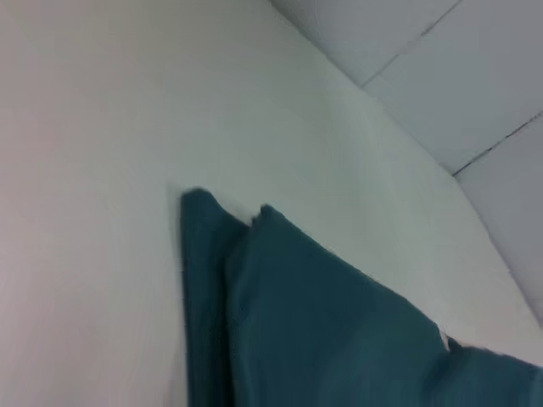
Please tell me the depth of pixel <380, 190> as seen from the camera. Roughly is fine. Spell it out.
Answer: Seventy-three centimetres.
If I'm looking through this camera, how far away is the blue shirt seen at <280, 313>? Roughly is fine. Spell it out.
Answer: Thirty-four centimetres.
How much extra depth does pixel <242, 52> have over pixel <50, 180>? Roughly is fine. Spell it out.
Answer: Thirty-seven centimetres.
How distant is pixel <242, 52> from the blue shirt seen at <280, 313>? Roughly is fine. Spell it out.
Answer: Forty centimetres.
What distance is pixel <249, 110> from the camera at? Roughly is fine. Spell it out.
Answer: Fifty-four centimetres.
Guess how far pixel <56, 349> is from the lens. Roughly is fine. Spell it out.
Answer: Twenty-one centimetres.
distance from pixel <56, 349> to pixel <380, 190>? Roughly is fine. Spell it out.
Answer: Fifty-seven centimetres.
